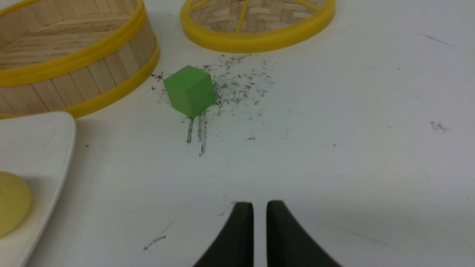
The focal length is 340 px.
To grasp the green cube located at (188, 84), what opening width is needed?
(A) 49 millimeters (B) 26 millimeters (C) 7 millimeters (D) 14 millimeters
A
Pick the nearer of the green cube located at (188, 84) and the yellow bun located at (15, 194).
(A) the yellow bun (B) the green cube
A
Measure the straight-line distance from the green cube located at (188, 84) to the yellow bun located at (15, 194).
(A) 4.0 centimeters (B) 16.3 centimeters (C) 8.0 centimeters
B
